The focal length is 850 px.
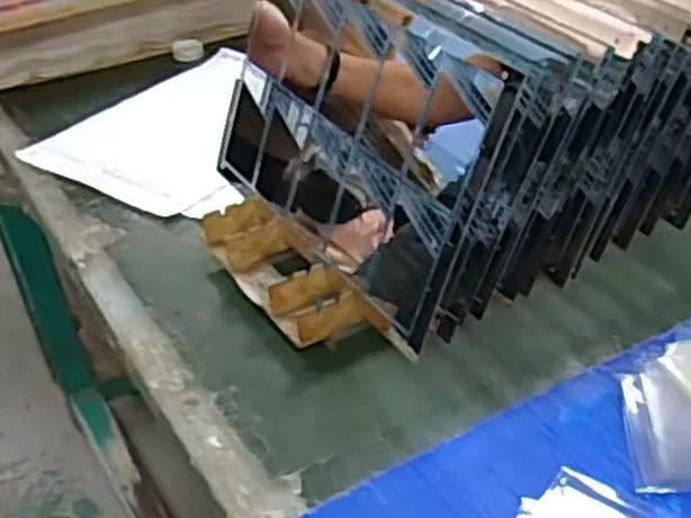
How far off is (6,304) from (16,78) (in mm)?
1100

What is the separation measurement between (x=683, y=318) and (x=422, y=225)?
0.236 meters

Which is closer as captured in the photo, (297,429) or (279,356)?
(297,429)

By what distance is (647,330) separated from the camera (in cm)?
63.4

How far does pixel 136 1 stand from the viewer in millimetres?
1037

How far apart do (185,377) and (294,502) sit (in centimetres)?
14.5

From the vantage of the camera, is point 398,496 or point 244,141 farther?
point 244,141

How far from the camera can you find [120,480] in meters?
1.427

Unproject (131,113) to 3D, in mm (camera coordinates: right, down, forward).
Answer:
(-227, -155, 956)

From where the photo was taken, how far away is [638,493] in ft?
1.651

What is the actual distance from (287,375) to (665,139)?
0.329 m

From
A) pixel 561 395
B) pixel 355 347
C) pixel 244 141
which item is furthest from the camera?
pixel 244 141

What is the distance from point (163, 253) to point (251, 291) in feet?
0.388

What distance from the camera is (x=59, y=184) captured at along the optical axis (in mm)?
838

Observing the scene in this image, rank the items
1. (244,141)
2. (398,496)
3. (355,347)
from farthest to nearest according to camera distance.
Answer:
(244,141), (355,347), (398,496)

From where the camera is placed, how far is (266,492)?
1.731 feet

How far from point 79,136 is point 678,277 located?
0.609 metres

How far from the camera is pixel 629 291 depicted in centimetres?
66.4

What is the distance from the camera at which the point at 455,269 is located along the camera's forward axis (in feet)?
1.842

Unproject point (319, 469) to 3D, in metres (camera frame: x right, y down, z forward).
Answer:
(-0.016, 0.133, 0.542)

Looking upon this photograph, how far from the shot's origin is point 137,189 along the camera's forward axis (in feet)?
2.707

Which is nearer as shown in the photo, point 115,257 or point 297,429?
point 297,429

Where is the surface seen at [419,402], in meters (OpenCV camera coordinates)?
(0.051, 0.099, 0.581)
